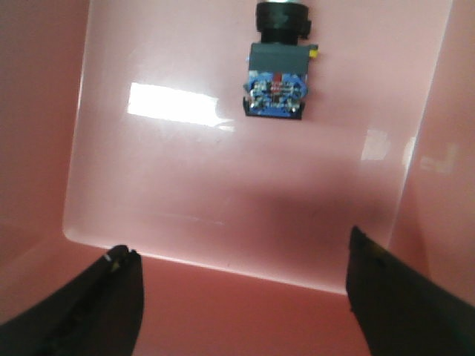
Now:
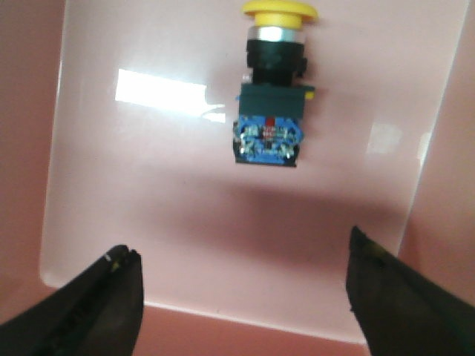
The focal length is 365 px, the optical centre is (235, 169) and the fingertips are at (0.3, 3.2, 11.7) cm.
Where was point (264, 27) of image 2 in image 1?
out of view
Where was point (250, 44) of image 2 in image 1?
[259, 7]
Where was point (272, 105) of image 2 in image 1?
[279, 62]
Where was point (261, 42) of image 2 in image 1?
[269, 4]
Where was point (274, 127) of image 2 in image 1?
[281, 83]
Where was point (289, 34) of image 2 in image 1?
out of view
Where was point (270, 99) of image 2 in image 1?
[277, 56]
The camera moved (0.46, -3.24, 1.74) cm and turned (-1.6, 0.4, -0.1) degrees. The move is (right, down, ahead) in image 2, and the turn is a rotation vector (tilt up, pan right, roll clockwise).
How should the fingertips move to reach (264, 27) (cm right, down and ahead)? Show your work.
Match in image 1: out of view, so can't triangulate
Estimated depth: about 17.4 cm
Right of the camera = (x - centre x) * depth / focal length = (264 - 235) * 17.4 / 365 = 1.4 cm
Down from the camera = (y - centre y) * depth / focal length = (27 - 169) * 17.4 / 365 = -6.8 cm
Offset = (right, down, depth) - fingertips = (1.4, -6.8, 17.4) - (0.3, 3.2, 11.7) = (1.1, -10.0, 5.7) cm
Between the fingers? no
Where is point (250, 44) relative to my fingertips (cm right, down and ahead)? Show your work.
Match in image 1: (259, 7)
Lens distortion: small
Without the rotation = (259, 7) rotated by (1.6, -0.4, 0.1) degrees = (257, -5)
Shift in y = -5 - 44 = -49 px
Pixels from centre = -5 - 169 = -174 px
Depth = (focal length * move down - pixels from centre * move ahead) / shift = (365 * (-3.24) - (-174) * 1.74) / (-49) = (-1182.6 - (-302.76)) / (-49) = -879.84 / (-49) = 18.0 cm
Right of the camera = (x - centre x) * depth / focal length = (250 - 235) * 18.0 / 365 = 0.7 cm
Down from the camera = (y - centre y) * depth / focal length = (44 - 169) * 18.0 / 365 = -6.2 cm
Offset = (right, down, depth) - fingertips = (0.7, -6.2, 18.0) - (0.3, 3.2, 11.7) = (0.4, -9.4, 6.3) cm
Between the fingers? no
